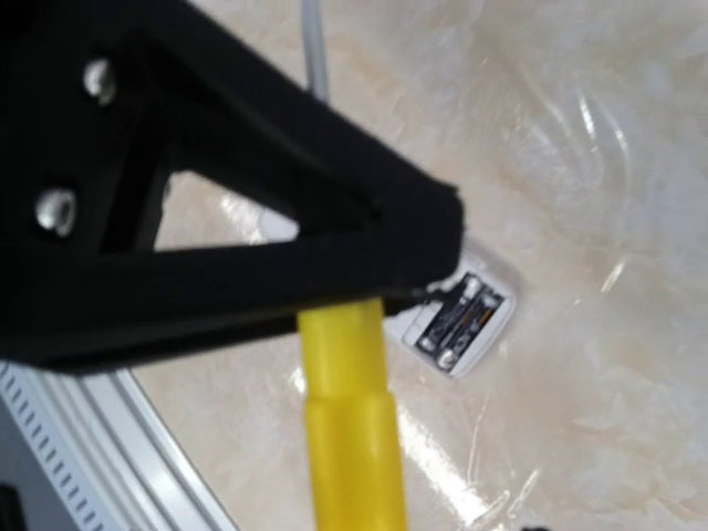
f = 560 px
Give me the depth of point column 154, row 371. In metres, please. Close to 0.345 metres.
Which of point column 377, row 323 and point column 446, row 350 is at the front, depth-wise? Pretty sure it's point column 377, row 323.
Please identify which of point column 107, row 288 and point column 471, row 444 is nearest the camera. Should be point column 107, row 288.
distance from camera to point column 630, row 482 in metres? Roughly 0.248 metres.
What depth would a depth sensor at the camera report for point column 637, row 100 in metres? Around 0.240 metres.
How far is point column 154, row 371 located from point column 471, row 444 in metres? About 0.200 metres, straight-line.
